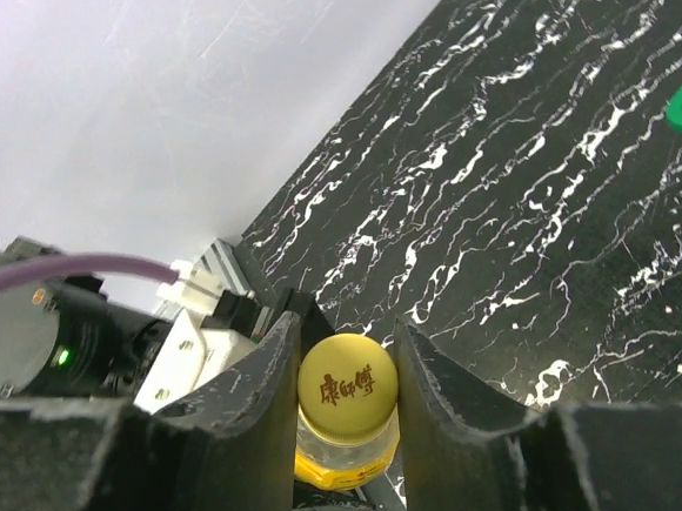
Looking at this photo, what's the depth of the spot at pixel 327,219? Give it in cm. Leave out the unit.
68.1
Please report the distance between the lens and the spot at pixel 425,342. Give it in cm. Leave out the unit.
11.2
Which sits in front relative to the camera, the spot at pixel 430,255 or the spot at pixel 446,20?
spot at pixel 430,255
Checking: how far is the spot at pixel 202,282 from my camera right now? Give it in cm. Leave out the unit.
18.0
